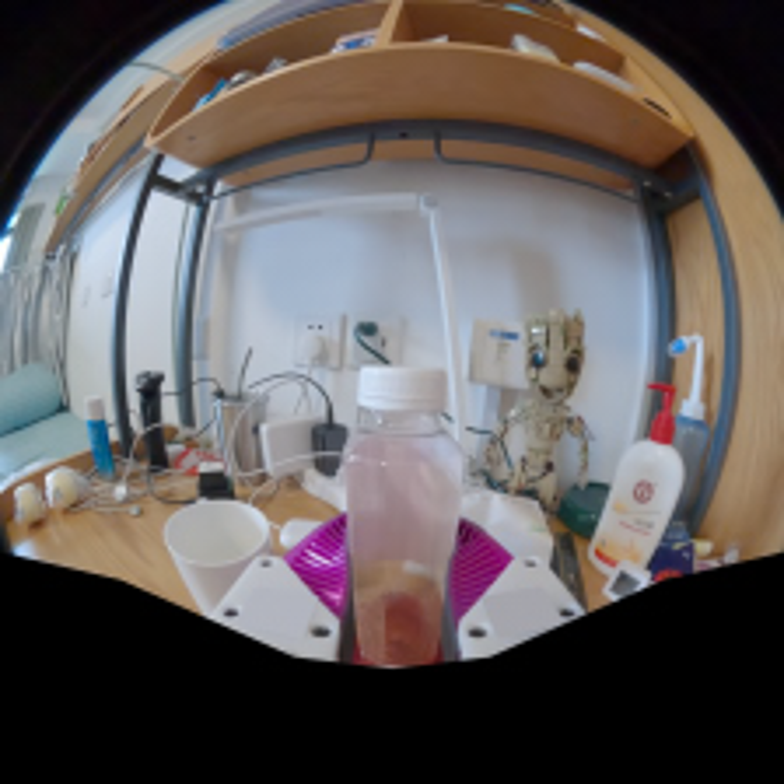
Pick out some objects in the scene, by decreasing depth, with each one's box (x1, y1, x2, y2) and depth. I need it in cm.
1. white power adapter: [301, 332, 326, 368]; 45.7 cm
2. black power adapter: [312, 416, 346, 476]; 36.7 cm
3. white power adapter: [259, 416, 326, 480]; 36.7 cm
4. metal pen holder: [214, 396, 270, 486]; 36.1 cm
5. black power adapter: [200, 462, 234, 497]; 30.0 cm
6. white cup: [164, 500, 270, 616]; 17.6 cm

